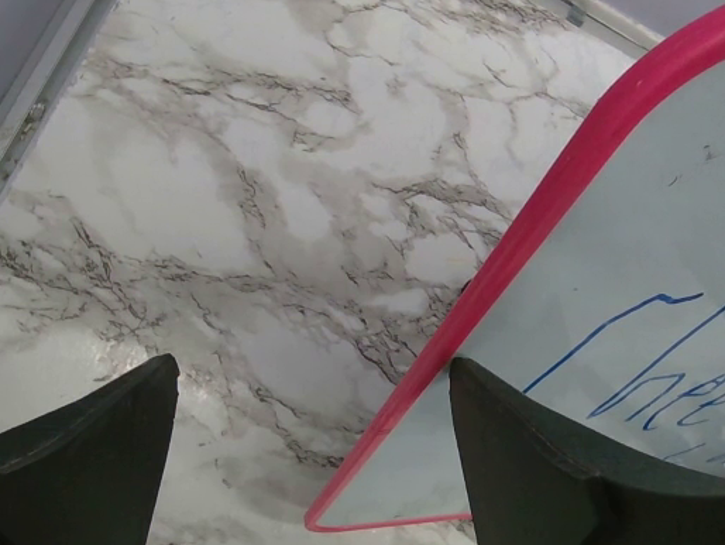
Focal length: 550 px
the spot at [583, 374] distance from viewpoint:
16.9 centimetres.
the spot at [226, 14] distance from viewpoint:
37.9 centimetres.
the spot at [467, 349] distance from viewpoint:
14.4 centimetres.
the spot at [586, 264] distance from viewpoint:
12.3 centimetres.
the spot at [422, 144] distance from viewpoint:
40.4 centimetres.
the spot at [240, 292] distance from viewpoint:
33.5 centimetres.
